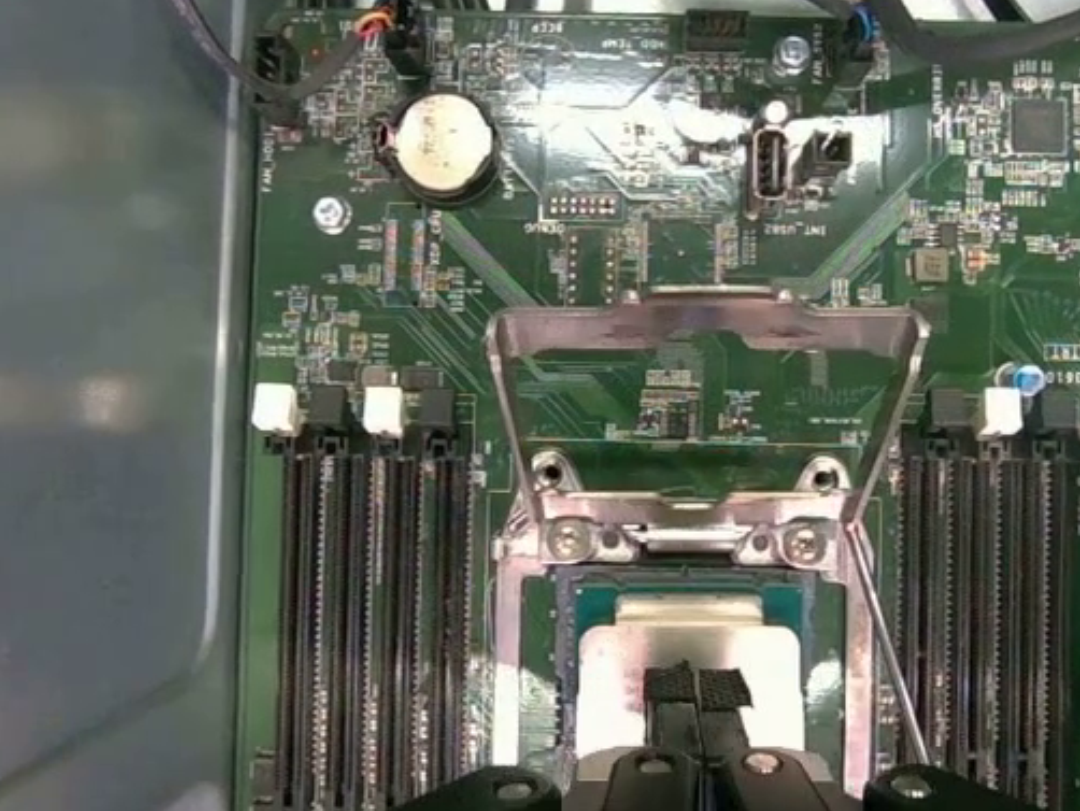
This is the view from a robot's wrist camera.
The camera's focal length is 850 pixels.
> Please report the distance between the lens and the green motherboard located at (941,416).
[A] 16.0 centimetres [B] 30.9 centimetres
[A] 16.0 centimetres
> Please work out how wide the chip located at (1038,119) is.
[A] 1.2 centimetres [B] 2.6 centimetres
[A] 1.2 centimetres
> For this image, determine the depth of the chip located at (1038,119).
[A] 11.4 centimetres [B] 43.1 centimetres [C] 17.7 centimetres [D] 27.6 centimetres
[C] 17.7 centimetres
